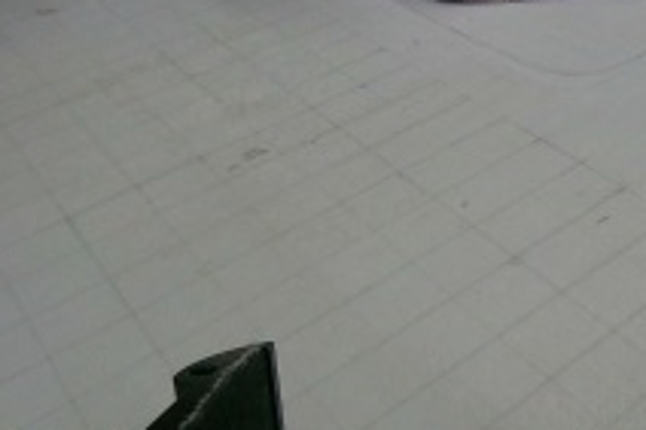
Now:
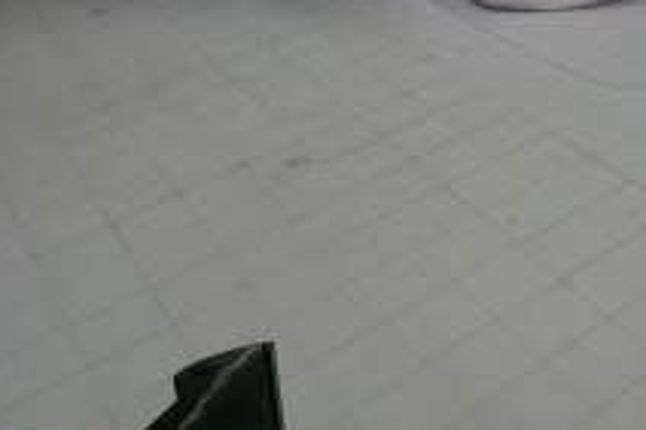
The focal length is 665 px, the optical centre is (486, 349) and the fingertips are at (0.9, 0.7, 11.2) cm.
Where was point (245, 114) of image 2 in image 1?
[200, 108]
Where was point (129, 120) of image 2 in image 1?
[83, 117]
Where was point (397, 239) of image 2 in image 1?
[354, 224]
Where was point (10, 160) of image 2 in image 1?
out of view
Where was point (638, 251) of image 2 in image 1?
[587, 228]
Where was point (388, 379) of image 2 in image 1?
[348, 357]
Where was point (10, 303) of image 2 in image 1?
out of view
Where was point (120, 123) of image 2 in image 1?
[74, 121]
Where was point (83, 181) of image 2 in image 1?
[38, 178]
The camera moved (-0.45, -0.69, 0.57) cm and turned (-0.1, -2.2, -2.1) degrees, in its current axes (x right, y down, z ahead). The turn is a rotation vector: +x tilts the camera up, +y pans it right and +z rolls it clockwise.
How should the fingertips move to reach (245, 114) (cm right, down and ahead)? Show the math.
In image 1: (200, 108)
Lens distortion: small
With the camera's turn undone = (200, 108) rotated by (0.1, 2.2, 2.1) degrees = (238, 101)
Disparity in y = 101 - 114 = -13 px
Pixels from centre = 101 - 349 = -248 px
Depth = (focal length · move down - pixels from centre · move ahead) / disparity = (665 · (-0.69) - (-248) · 0.57) / (-13) = (-458.85 - (-141.36)) / (-13) = -317.49 / (-13) = 24.4 cm
Right of the camera = (x - centre x) · depth / focal length = (245 - 486) · 24.4 / 665 = -8.8 cm
Down from the camera = (y - centre y) · depth / focal length = (114 - 349) · 24.4 / 665 = -8.6 cm
From the fingertips = (right, down, depth) - fingertips = (-8.8, -8.6, 24.4) - (0.9, 0.7, 11.2) = (-9.7, -9.3, 13.2) cm
Between the fingers? no
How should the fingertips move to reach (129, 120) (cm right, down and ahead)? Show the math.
In image 1: (83, 117)
Lens distortion: small
With the camera's turn undone = (83, 117) rotated by (0.1, 2.2, 2.1) degrees = (125, 107)
Disparity in y = 107 - 120 = -13 px
Pixels from centre = 107 - 349 = -242 px
Depth = (focal length · move down - pixels from centre · move ahead) / disparity = (665 · (-0.69) - (-242) · 0.57) / (-13) = (-458.85 - (-137.94)) / (-13) = -320.91 / (-13) = 24.7 cm
Right of the camera ≈ -13.4 cm
Down from the camera ≈ -8.6 cm
From the fingertips = (right, down, depth) - fingertips = (-13.4, -8.6, 24.7) - (0.9, 0.7, 11.2) = (-14.3, -9.3, 13.5) cm
Between the fingers? no
